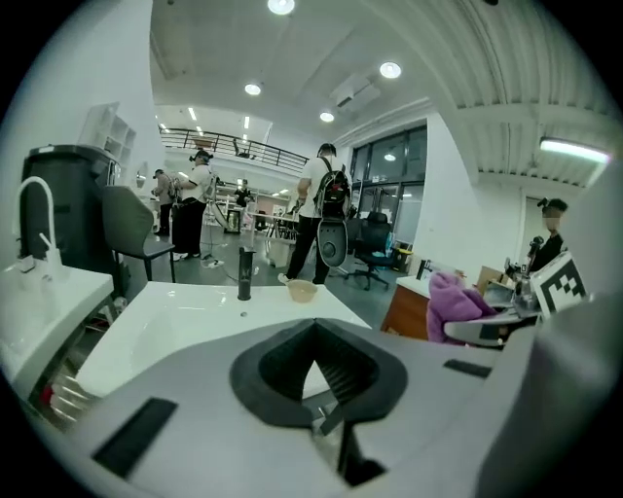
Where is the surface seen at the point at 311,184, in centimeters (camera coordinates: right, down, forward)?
(-0.9, -56.5, 126.9)

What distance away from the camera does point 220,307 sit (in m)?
0.367

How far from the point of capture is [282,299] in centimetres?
48.7

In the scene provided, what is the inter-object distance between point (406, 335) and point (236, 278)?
64.81 inches

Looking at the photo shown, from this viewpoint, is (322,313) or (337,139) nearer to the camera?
(322,313)

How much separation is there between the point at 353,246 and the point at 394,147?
14.440 feet

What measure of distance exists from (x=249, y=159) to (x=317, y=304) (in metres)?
5.568

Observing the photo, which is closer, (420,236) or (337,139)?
(420,236)

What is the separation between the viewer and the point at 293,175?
5.297 meters

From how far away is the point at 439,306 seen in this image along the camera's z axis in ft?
0.513

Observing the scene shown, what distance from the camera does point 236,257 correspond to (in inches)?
82.39

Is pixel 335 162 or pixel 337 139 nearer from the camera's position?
pixel 335 162

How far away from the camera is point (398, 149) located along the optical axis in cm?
389.4

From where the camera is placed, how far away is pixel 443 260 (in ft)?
8.534

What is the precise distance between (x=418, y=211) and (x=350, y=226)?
2680 mm

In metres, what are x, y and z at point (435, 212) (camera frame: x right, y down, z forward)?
(2.895, -0.793, 2.780)

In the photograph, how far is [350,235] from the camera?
2.233 m

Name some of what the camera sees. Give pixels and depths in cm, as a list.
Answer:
- counter [219,326]: 30.5 cm
- bowl [303,291]: 49.4 cm
- faucet [244,275]: 40.9 cm
